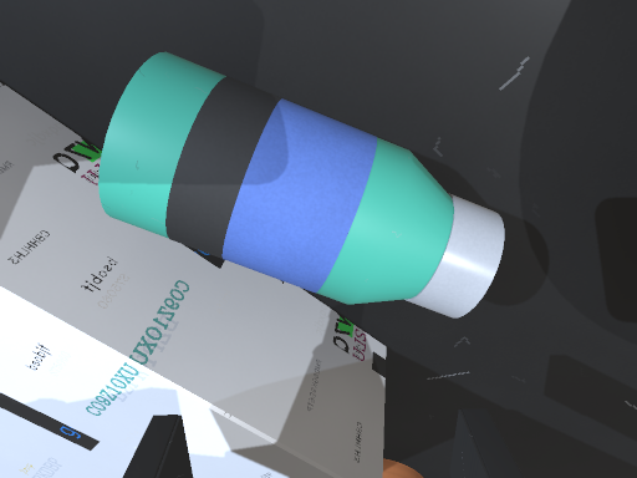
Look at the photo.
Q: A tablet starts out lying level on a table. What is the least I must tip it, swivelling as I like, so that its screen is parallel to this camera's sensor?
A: 36 deg.
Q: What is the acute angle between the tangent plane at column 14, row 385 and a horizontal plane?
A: 0 deg.
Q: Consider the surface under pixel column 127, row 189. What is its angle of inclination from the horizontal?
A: 1 deg.
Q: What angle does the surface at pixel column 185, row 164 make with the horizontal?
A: 27 deg.
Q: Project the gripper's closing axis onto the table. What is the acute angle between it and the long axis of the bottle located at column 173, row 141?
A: 20 deg.
